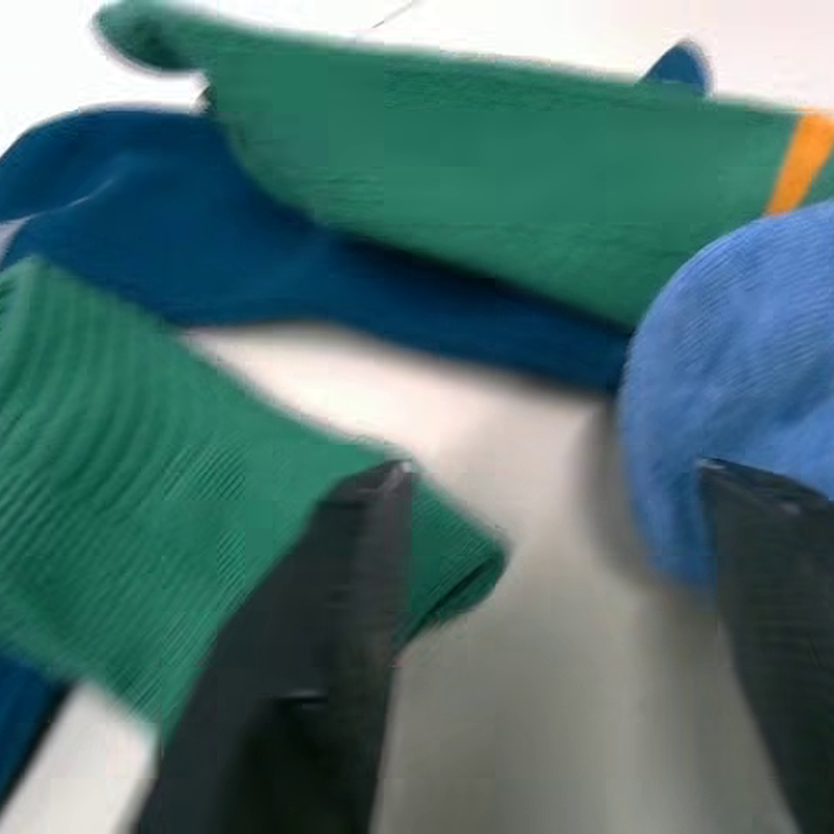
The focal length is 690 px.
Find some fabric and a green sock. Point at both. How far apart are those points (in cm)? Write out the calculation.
Fabric: at (570, 186), depth: about 12.0 cm
Green sock: at (122, 490), depth: about 10.7 cm
Gap in the image plane: about 8.8 cm
Depth gap = 12.0 - 10.7 = 1.3 cm
Total distance = sqrt(gap in the image plane^2 + depth gap^2) = sqrt(8.8^2 + 1.3^2) = 8.9 cm
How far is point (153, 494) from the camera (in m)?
0.11
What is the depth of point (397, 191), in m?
0.12
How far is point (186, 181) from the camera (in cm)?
17.1
